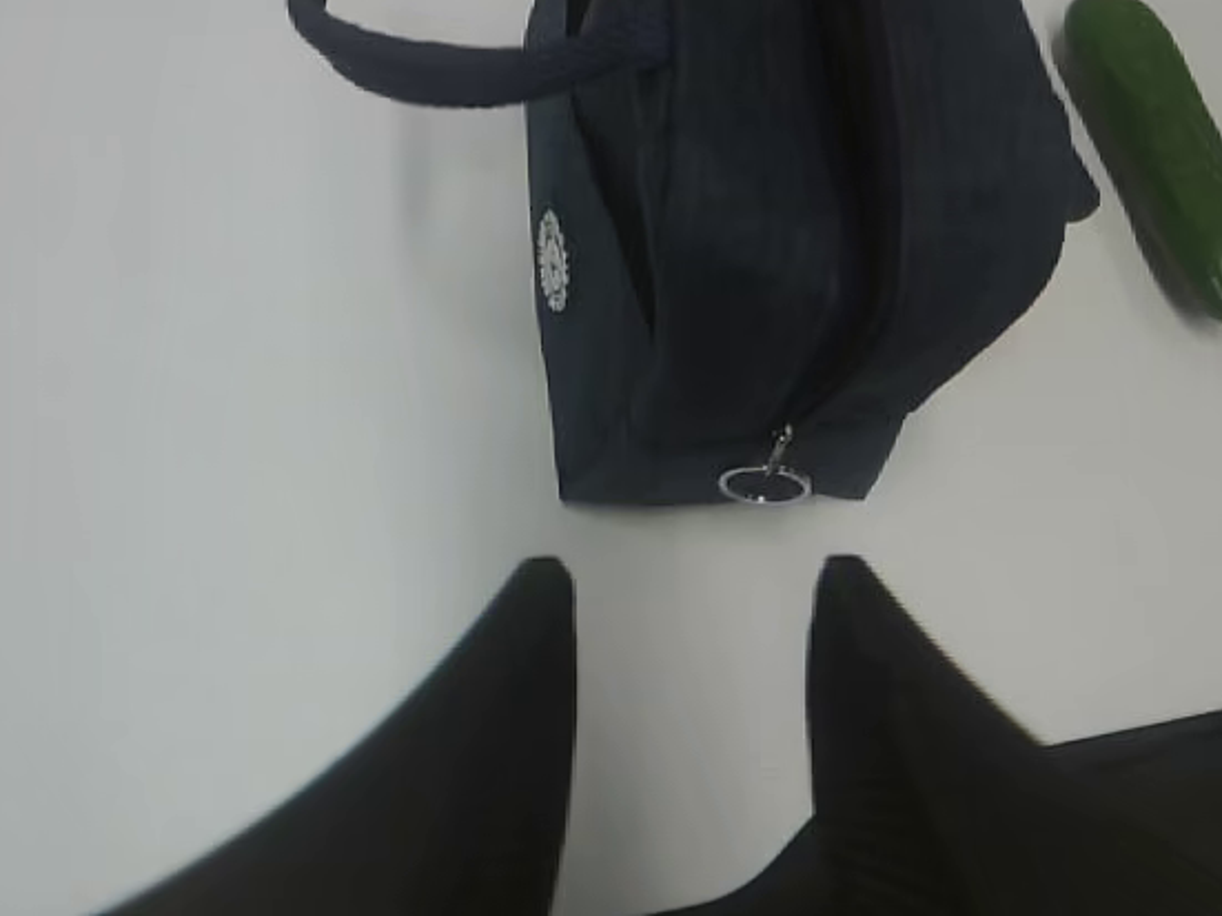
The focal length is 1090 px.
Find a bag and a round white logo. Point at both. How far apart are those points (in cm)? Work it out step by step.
Bag: pixel (810, 178), depth ≈ 28.3 cm
Round white logo: pixel (553, 262), depth ≈ 38.7 cm
Gap in the image plane ≈ 8.0 cm
Depth gap = 38.7 - 28.3 = 10.4 cm
Total distance = sqrt(gap in the image plane^2 + depth gap^2) = sqrt(8.0^2 + 10.4^2) = 13.1 cm
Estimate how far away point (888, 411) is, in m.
0.349
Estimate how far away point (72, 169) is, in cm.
43.8
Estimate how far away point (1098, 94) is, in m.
0.519
